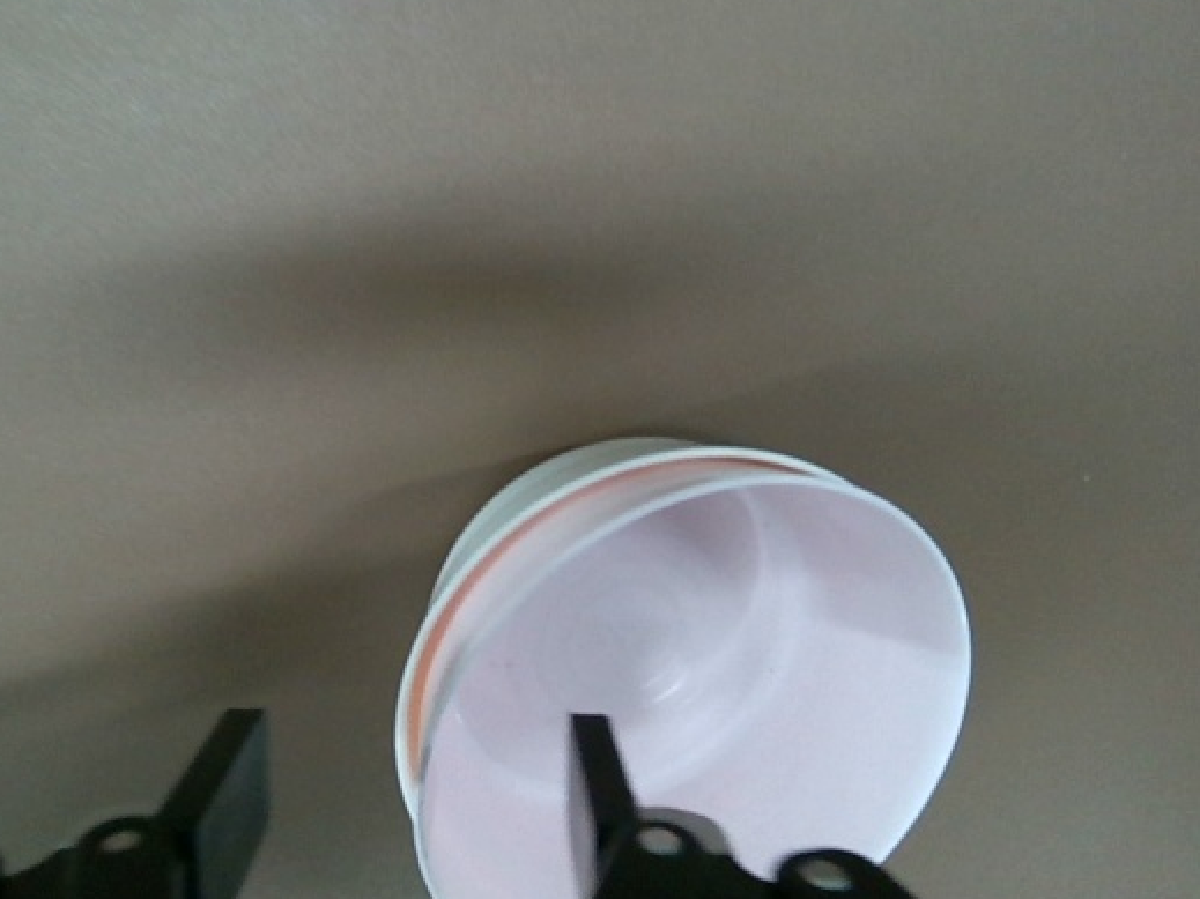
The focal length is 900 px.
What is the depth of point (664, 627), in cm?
21.5
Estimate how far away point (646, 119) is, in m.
0.192
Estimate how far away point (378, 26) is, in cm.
17.9
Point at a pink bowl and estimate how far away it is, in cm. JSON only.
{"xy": [720, 712], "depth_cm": 21.8}
